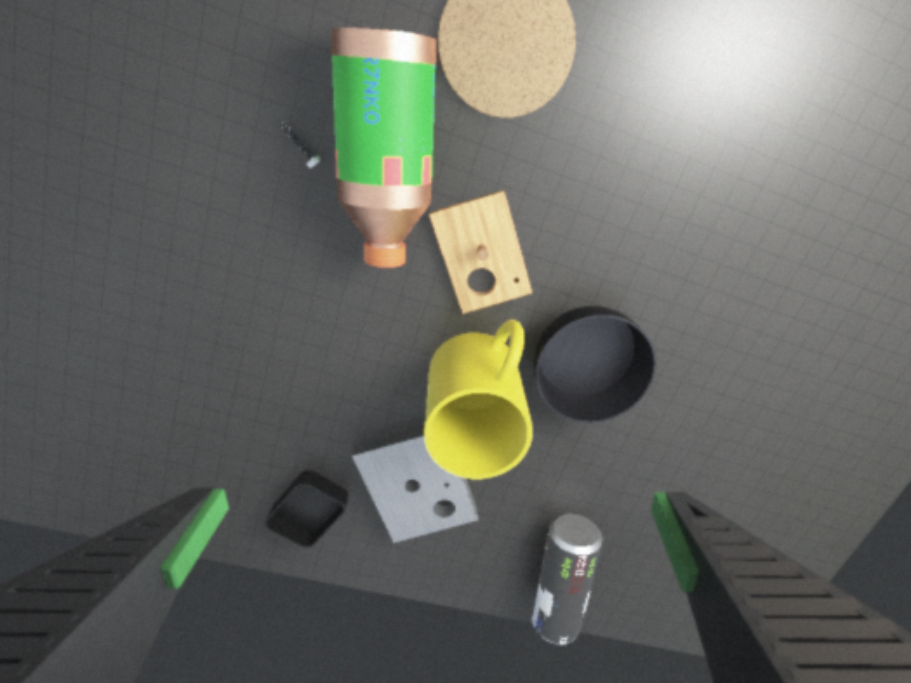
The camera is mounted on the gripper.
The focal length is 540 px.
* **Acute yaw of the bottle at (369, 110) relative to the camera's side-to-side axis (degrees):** 87
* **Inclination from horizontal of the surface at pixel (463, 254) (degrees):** 0
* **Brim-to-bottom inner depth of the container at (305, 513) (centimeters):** 2
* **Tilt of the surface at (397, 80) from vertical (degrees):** 70
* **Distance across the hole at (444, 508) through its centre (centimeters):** 2
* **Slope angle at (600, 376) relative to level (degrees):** 0
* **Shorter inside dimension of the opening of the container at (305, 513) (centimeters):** 5
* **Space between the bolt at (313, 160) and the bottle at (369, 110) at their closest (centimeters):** 2
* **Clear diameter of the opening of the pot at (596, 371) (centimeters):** 10
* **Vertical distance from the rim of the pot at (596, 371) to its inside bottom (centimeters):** 4
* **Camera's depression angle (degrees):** 65
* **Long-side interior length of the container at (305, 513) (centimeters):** 7
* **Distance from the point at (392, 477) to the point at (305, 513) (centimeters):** 11
